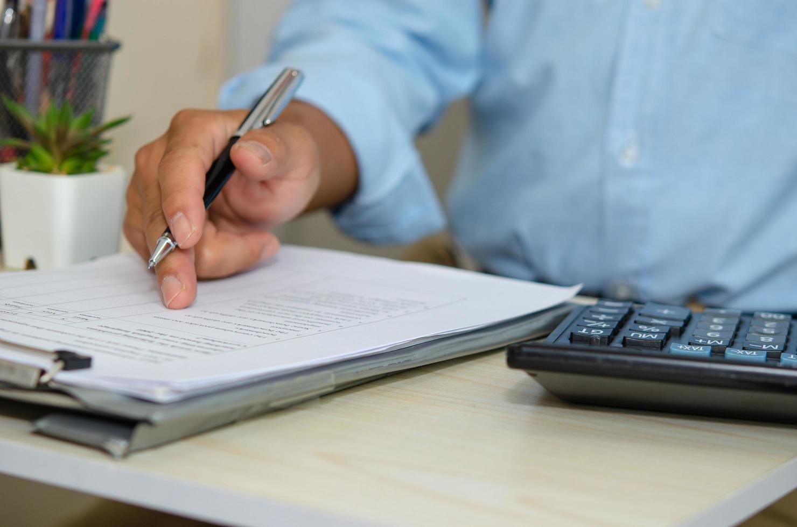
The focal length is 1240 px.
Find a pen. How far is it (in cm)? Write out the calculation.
Position in the image: (223, 160)
Edge pixels: (148, 268), (296, 69)
Apparent span = √((296 − 148)² + (268 − 69)²) = 248 px
Actual span ≈ 12.5 cm
Distance = focal length × actual span / apparent span = 1240 × 12.5 / 248 = 62.5 cm
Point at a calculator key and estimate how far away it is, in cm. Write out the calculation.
Position in the image: (665, 311)
Edge pixels: (639, 310), (691, 314)
Apparent span = √((691 − 639)² + (314 − 310)²) = 52 px
Actual span ≈ 2.3 cm
Distance = focal length × actual span / apparent span = 1240 × 2.3 / 52 = 54.8 cm
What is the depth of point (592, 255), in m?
0.828
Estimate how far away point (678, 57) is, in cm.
79.0
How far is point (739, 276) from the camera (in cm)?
76.8
